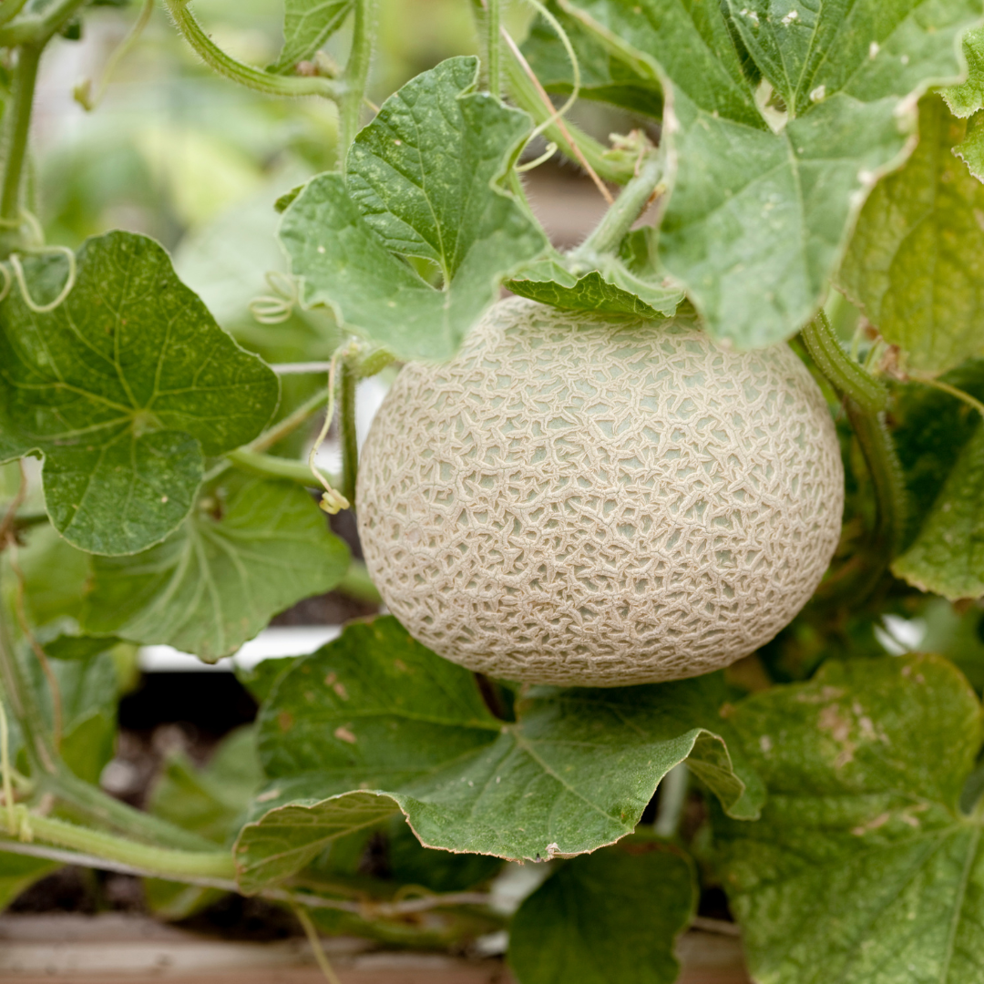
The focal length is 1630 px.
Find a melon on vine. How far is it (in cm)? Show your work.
Location: (598, 499)
Edge pixels: (361, 507), (841, 491)
Apparent size = sqrt((841 - 361)^2 + (507 - 491)^2) = 480 px
Real size: about 13.2 cm
Depth = focal length * real size / apparent size = 1630 * 13.2 / 480 = 44.8 cm
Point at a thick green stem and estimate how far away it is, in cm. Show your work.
Location: (872, 449)
Edge pixels: (821, 311), (880, 579)
Apparent size = sqrt((880 - 821)^2 + (579 - 311)^2) = 274 px
Real size: about 8.7 cm
Depth = focal length * real size / apparent size = 1630 * 8.7 / 274 = 51.8 cm
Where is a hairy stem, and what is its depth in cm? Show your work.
Location: (347, 431)
Edge pixels: (346, 360), (351, 502)
Apparent size = sqrt((351 - 346)^2 + (502 - 360)^2) = 142 px
Real size: about 4.4 cm
Depth = focal length * real size / apparent size = 1630 * 4.4 / 142 = 50.5 cm
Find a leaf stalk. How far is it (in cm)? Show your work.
Location: (623, 211)
Edge pixels: (586, 261), (661, 157)
Apparent size = sqrt((661 - 586)^2 + (261 - 157)^2) = 128 px
Real size: about 3.6 cm
Depth = focal length * real size / apparent size = 1630 * 3.6 / 128 = 45.8 cm
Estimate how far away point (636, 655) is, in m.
0.450
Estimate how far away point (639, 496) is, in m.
0.439
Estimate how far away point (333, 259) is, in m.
0.414
